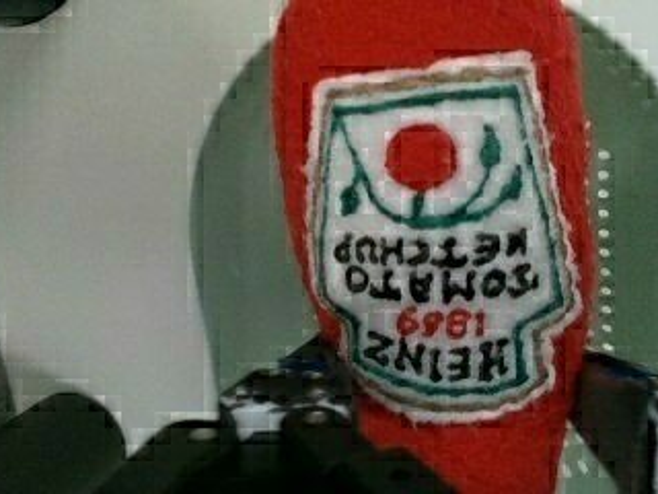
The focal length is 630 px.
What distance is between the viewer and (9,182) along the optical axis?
0.273 metres

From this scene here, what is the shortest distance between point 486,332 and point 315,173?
0.055 m

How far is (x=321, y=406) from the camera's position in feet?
0.373

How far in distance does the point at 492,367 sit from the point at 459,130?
56mm

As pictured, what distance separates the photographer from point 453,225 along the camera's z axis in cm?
14.7

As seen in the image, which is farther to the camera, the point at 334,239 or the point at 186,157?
the point at 186,157

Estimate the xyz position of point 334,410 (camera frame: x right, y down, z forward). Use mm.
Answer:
(1, 29, 113)

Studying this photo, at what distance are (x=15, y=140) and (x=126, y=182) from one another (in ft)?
0.165

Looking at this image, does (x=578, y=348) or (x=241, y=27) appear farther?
(x=241, y=27)

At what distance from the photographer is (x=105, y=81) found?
0.880 ft

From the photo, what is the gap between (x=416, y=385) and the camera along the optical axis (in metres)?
0.153

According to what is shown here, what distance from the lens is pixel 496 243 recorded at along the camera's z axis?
0.484 ft

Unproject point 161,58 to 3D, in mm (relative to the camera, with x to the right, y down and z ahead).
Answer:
(-71, -80, 267)

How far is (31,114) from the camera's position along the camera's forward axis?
269 mm

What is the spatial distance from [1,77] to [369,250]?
203 mm

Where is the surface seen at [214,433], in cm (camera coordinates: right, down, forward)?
(-1.8, 3.0, 10.3)

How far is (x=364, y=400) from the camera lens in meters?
0.154

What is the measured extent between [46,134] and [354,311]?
7.29 inches

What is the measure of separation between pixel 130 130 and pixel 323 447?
0.675 ft

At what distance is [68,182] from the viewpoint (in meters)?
0.273

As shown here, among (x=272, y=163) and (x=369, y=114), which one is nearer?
(x=369, y=114)
